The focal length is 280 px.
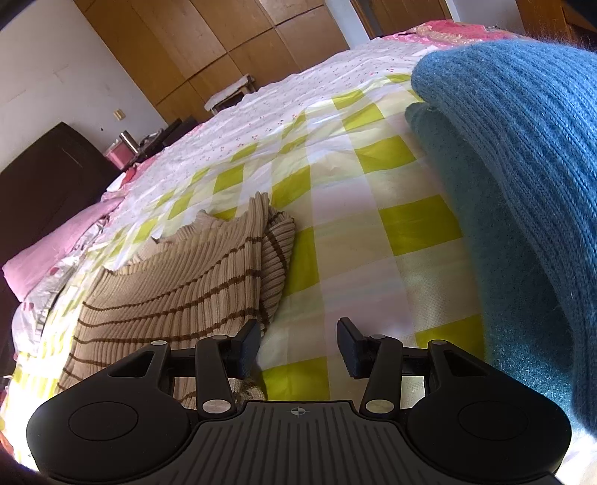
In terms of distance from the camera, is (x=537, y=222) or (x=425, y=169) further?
(x=425, y=169)

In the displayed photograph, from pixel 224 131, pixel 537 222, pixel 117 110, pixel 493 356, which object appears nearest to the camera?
pixel 537 222

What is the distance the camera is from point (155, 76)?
5.895 ft

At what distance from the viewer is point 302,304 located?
20.2cm

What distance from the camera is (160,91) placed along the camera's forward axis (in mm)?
1917

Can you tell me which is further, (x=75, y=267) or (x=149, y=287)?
(x=75, y=267)

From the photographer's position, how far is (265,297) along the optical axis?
0.20 meters

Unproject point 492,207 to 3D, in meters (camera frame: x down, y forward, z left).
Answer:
(-0.023, 0.102, -0.087)

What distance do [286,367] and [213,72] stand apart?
2.38 metres

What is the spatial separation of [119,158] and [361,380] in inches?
73.66

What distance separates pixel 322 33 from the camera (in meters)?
1.60

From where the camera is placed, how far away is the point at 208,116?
1961 mm

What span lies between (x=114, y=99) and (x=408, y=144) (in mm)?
2388

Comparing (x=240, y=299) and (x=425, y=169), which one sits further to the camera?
(x=425, y=169)

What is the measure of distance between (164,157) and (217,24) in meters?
1.38

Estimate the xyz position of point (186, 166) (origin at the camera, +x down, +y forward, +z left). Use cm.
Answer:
(-25.0, 69.4, 30.9)

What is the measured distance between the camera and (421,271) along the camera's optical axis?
0.17 m

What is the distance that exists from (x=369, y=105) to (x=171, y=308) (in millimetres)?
375

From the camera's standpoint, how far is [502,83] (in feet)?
0.20

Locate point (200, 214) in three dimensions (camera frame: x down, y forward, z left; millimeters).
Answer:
(-58, 357, 133)

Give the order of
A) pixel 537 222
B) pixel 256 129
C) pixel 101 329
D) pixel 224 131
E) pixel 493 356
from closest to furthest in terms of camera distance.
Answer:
pixel 537 222, pixel 493 356, pixel 101 329, pixel 256 129, pixel 224 131

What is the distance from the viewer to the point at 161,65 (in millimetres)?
1722

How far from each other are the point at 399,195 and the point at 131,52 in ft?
8.80
